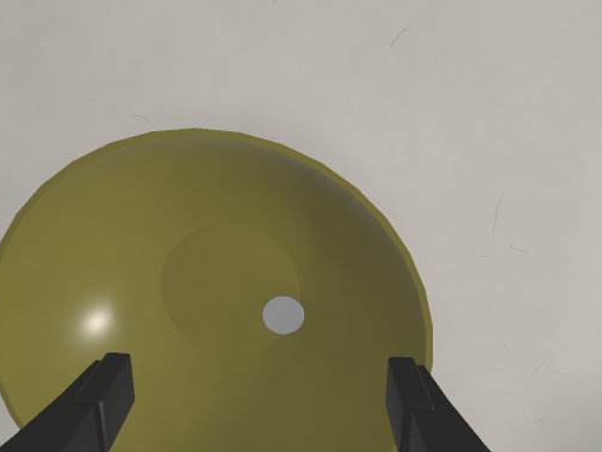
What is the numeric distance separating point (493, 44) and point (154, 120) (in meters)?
0.176

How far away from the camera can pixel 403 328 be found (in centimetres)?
21.6

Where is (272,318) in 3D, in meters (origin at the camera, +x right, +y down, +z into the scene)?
(-0.016, 0.052, 0.265)

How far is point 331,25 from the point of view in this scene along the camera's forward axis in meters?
0.227

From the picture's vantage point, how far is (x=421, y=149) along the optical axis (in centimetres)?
24.4

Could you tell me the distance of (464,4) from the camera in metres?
0.224

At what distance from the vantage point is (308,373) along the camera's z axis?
0.871 ft

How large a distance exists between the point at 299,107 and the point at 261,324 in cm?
12.5

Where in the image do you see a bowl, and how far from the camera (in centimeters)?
(193,304), 26.7 centimeters

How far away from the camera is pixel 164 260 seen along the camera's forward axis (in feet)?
0.852

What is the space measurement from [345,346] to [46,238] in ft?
0.519

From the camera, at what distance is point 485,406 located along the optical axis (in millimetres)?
288

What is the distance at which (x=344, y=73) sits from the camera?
0.234 meters

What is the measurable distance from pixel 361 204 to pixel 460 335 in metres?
0.136

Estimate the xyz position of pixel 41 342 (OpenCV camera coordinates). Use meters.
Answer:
(-0.127, 0.057, 0.226)

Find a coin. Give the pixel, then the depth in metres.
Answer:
(283, 314), 0.264 metres
